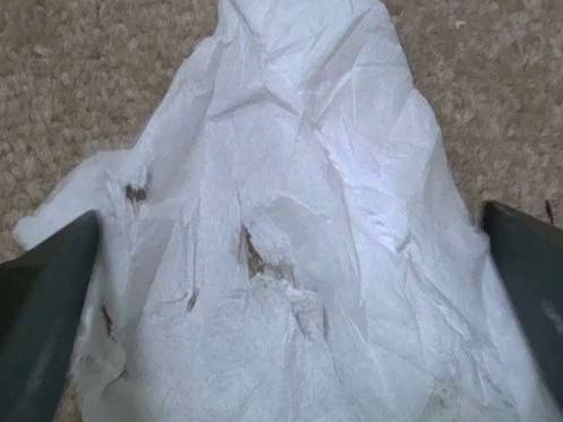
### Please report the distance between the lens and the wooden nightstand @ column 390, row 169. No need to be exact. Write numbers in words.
No wooden nightstand in view.

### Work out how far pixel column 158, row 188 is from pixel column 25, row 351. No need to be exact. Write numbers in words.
Five centimetres.

